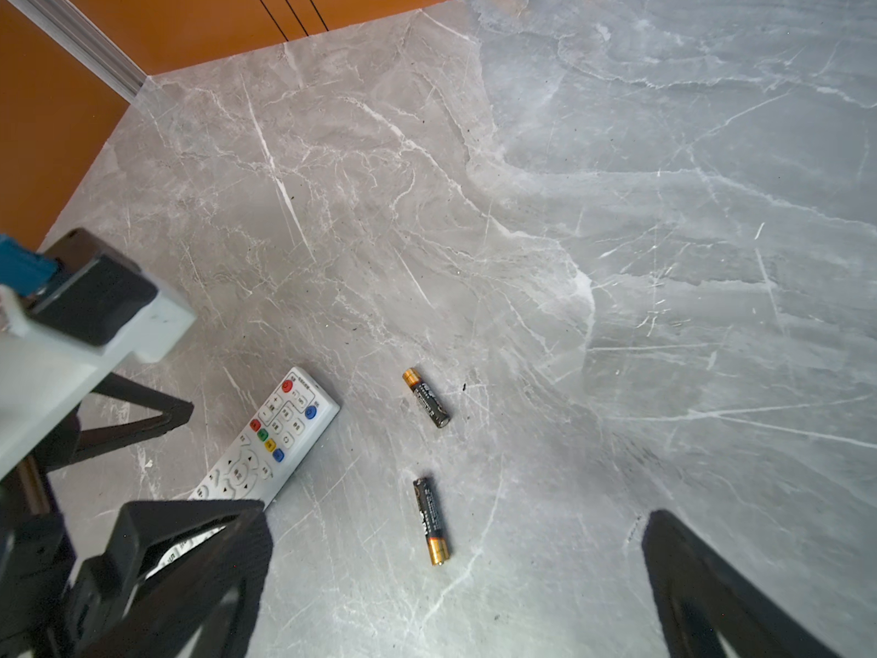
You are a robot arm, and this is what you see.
(1) How far is the battery at pixel (425, 494) laterally from where the fingertips are?
Solution: It comes to 1.9 centimeters to the left.
(2) How far is the remote at pixel (296, 412) laterally from where the fingertips are?
Solution: It comes to 11.4 centimeters to the left.
(3) Forward distance along the gripper's axis, fingertips to the battery at pixel (425, 494)?
Solution: 8.9 centimeters more.
(4) Guess how far the remote at pixel (296, 412) is from the lens.
Solution: Looks like 26.2 centimeters.
